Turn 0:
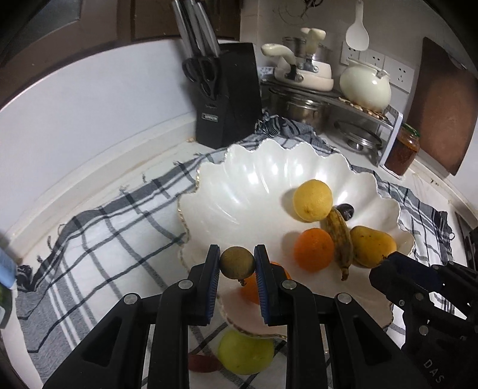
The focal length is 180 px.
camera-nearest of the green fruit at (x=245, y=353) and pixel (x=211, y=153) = The green fruit at (x=245, y=353).
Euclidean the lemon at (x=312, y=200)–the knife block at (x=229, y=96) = 0.240 metres.
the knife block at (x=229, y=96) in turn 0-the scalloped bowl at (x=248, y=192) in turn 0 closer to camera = The scalloped bowl.
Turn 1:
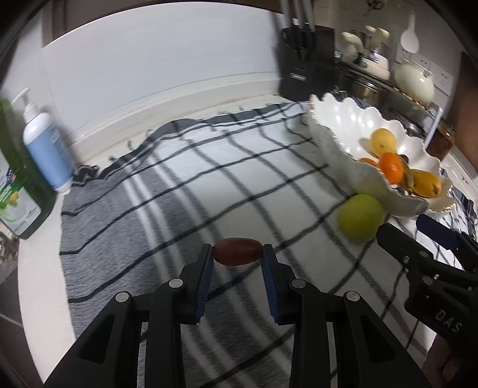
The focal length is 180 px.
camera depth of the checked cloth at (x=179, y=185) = 0.208 metres.
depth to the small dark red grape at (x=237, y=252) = 0.112 metres.
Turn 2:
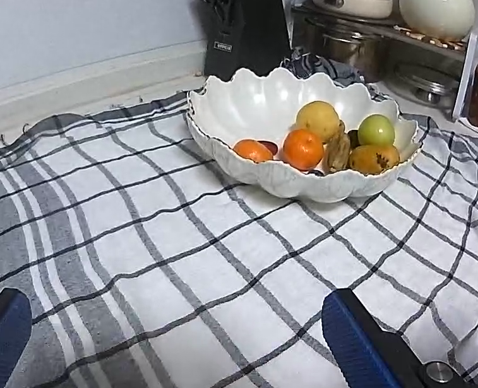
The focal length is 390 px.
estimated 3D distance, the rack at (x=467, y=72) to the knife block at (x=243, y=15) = 0.404 metres.
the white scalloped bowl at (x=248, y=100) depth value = 0.540 metres.
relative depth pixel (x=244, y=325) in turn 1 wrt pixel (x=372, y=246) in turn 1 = -0.039 metres.
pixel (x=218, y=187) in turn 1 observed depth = 0.206 metres.
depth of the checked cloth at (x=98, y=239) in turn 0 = 0.208 metres.
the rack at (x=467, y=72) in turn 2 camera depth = 0.571 metres.
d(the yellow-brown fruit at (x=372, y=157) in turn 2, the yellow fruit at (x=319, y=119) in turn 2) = 0.098 metres.
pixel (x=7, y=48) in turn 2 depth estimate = 0.471 metres.
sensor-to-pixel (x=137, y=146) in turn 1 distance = 0.265 metres.
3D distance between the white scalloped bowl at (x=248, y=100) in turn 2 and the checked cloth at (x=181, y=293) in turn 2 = 0.322 metres.
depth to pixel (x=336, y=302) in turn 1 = 0.063 metres.
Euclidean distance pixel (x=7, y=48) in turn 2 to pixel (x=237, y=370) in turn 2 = 0.527 metres.
